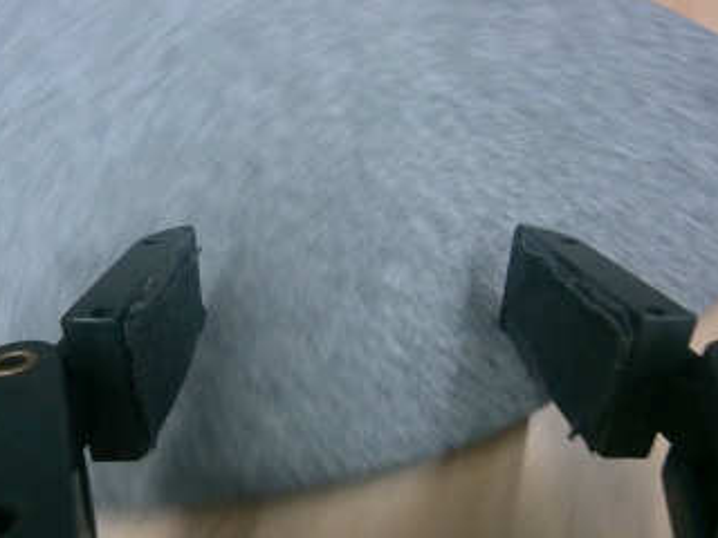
lens-to-point at 61,218 distance (mm): 136
dist the grey cloth at 326,169 to the point at 656,514 (mm): 123
the grey cloth at 326,169 z distance from camera (mm): 151
closer one (the point at 306,54, the point at 656,514): point at 656,514
